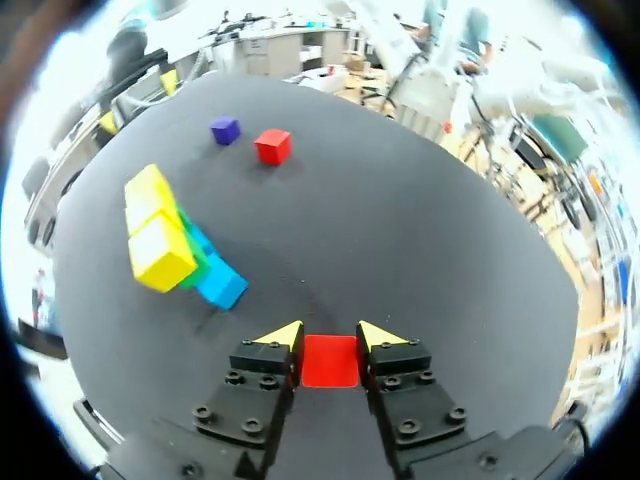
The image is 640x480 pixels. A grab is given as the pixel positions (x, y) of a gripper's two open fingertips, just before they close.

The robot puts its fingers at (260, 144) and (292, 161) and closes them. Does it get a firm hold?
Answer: Yes

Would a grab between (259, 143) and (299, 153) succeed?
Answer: Yes

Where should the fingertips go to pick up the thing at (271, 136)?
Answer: [[264, 170], [294, 139]]

